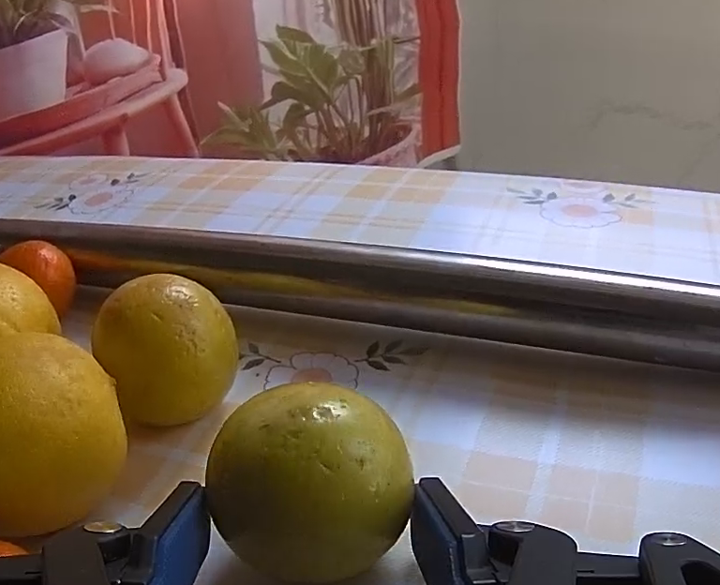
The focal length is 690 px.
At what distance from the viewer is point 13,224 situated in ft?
0.985

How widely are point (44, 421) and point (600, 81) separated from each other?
1219mm

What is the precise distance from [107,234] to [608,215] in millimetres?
225

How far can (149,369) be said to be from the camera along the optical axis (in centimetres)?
19.8

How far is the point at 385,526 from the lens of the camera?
127 millimetres

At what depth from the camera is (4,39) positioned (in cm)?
66.5

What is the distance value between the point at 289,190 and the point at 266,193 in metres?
0.012

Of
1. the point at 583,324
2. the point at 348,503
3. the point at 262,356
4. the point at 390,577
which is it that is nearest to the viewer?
the point at 348,503

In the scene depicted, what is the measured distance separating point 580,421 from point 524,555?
0.389 ft

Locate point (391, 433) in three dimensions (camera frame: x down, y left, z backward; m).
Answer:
(0.027, -0.006, -0.134)

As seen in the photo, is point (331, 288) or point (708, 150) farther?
point (708, 150)

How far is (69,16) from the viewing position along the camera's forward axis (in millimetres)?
705

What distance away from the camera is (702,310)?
0.198 metres

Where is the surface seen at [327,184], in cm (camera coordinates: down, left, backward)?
(-5.8, 1.7, -37.5)

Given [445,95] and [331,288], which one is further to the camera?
[445,95]

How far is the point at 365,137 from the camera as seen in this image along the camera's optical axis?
1.050m

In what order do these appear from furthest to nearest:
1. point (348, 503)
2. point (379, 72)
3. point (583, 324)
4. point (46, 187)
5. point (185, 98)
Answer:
point (379, 72), point (185, 98), point (46, 187), point (583, 324), point (348, 503)

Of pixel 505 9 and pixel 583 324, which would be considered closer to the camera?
pixel 583 324

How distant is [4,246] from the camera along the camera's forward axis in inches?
11.84

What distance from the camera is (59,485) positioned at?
6.25 inches

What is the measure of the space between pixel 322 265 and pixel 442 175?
0.515ft

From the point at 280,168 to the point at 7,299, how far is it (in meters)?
0.219

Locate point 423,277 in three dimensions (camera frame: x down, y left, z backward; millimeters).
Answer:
(-5, -21, -230)
